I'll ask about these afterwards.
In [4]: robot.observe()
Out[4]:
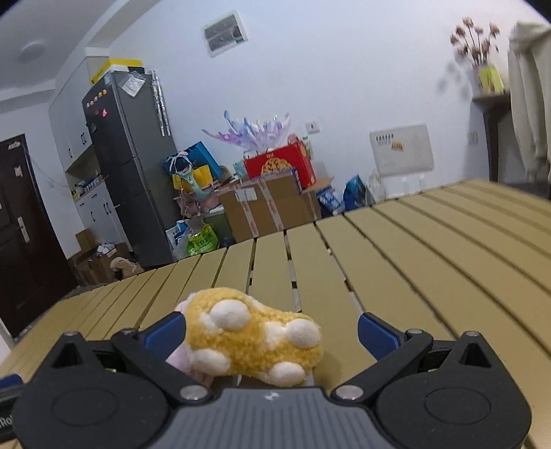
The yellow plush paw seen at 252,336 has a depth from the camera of 0.5 feet.
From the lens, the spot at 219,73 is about 6.3 feet away.
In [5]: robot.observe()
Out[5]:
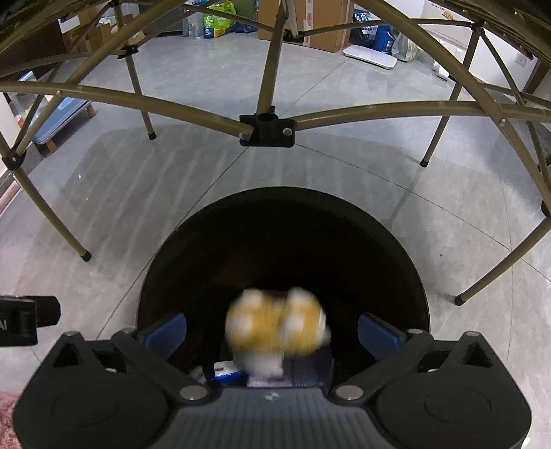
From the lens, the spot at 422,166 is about 2.3 feet away.
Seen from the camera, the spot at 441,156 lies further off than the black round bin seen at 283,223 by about 1.6 feet.
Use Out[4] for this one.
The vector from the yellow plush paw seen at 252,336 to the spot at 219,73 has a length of 7.4 feet.
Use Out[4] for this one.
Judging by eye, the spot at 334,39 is 5.1 feet from the camera.
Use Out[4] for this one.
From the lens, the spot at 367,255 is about 1.1 feet away.
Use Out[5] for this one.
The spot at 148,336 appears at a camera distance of 0.3 feet.
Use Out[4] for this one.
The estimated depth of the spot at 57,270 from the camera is 7.9 feet.
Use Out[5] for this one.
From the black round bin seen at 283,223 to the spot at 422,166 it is 2.1 feet.
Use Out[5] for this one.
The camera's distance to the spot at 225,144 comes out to 2.3 feet.
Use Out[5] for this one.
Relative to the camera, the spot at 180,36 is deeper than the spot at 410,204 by 3.3 feet.
